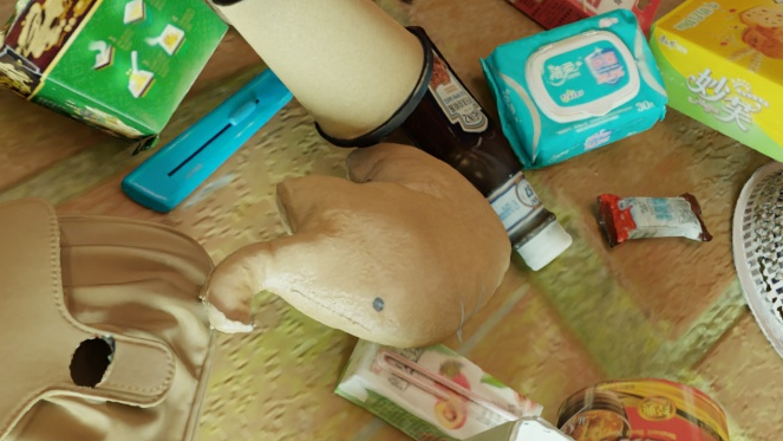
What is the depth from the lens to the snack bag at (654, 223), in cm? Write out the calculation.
Edge pixels: (598, 221), (701, 215)
True size across the view ≈ 8.0 cm
Apparent size = √((701 − 598)² + (221 − 215)²) = 103 px
Focal length ≈ 1080 px
Distance from the camera = focal length × true size ÷ apparent size = 1080 × 8.0 ÷ 103 = 83.9 cm
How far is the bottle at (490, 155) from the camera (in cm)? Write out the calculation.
Edge pixels: (410, 26), (539, 270)
True size across the view ≈ 19.6 cm
Apparent size = √((539 − 410)² + (270 − 26)²) = 276 px
Distance from the camera = focal length × true size ÷ apparent size = 1080 × 19.6 ÷ 276 = 76.7 cm
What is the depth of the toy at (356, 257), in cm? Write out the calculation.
Edge pixels: (211, 271), (494, 294)
True size across the view ≈ 16.9 cm
Apparent size = √((494 − 211)² + (294 − 271)²) = 284 px
Distance from the camera = focal length × true size ÷ apparent size = 1080 × 16.9 ÷ 284 = 64.3 cm
